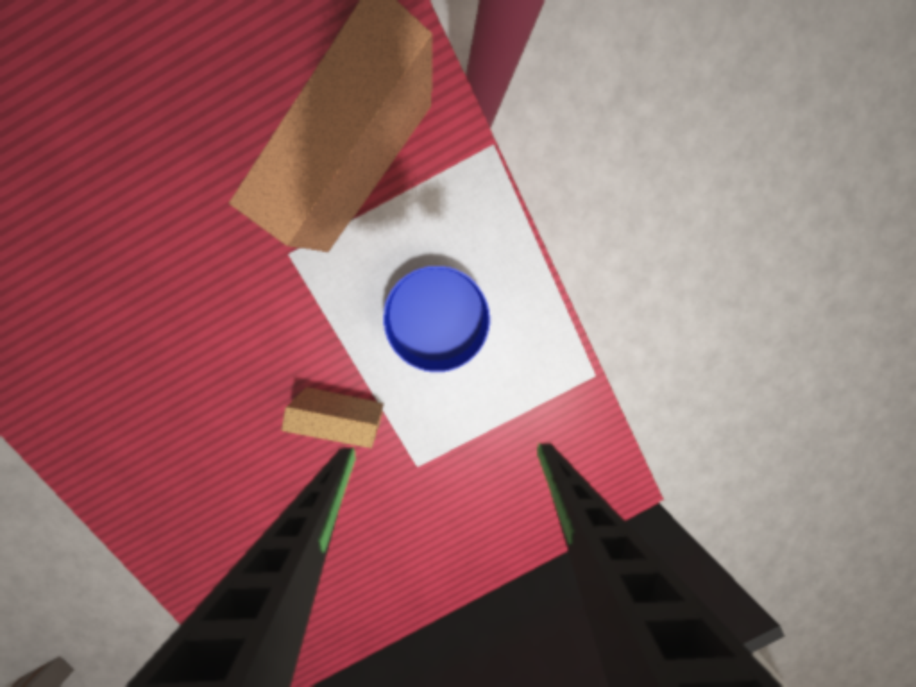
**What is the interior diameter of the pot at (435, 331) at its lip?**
126 mm

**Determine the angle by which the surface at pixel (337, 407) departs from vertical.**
0 degrees

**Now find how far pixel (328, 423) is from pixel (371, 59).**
367 mm

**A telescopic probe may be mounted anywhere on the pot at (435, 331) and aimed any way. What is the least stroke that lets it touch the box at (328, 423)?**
80 mm

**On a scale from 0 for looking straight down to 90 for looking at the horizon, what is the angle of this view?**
12 degrees

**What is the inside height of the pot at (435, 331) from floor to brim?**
53 mm

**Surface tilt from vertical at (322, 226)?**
0 degrees

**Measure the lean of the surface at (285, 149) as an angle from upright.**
90 degrees

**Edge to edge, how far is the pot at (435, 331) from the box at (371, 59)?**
94 mm

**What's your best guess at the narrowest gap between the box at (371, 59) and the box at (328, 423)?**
184 mm

